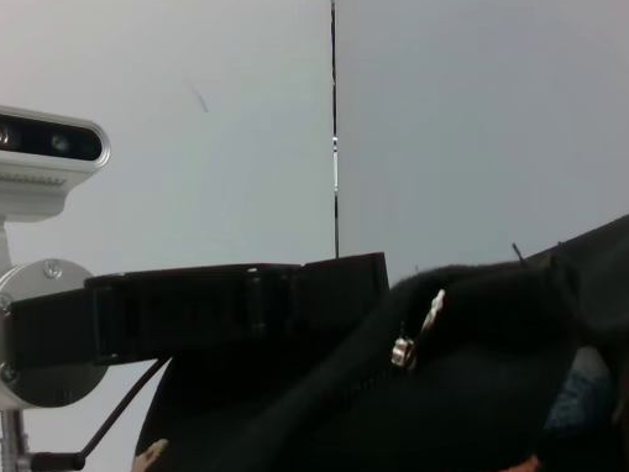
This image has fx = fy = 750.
Depth reading at the spot at (482,74)? Tell me briefly.
That's 64.1 centimetres.

Tell me which of the point at (554,78) and the point at (319,219) sits nearer to the lens. Tell me briefly.
The point at (554,78) is closer to the camera.

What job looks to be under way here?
Something dark and fabric-like with a metal zip pull, perhaps a bag or garment, seems to be getting handled near the camera.

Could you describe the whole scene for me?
A black fabric item with a shiny metal zip pull fills much of the lower part of the view, next to a black bar-shaped part. On the left is a silver device with lenses in a dark front, above a round silver joint and a black cable. Behind it all is a plain pale surface split by a narrow vertical gap.

How far back from the lens is the point at (74,251)? Tell me briefly.
Around 70.5 centimetres.

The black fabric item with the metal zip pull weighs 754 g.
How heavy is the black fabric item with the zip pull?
The black fabric item weighs 754 g.

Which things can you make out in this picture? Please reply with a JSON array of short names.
["silver device with dark glossy front and lenses", "round silver joint", "black bar-shaped part", "black cable", "black fabric item", "metal zip pull", "pale panelled surface"]

Along the viewing direction, how far away is the point at (520,111)? Tell me briefly.
Somewhere near 60.9 centimetres.

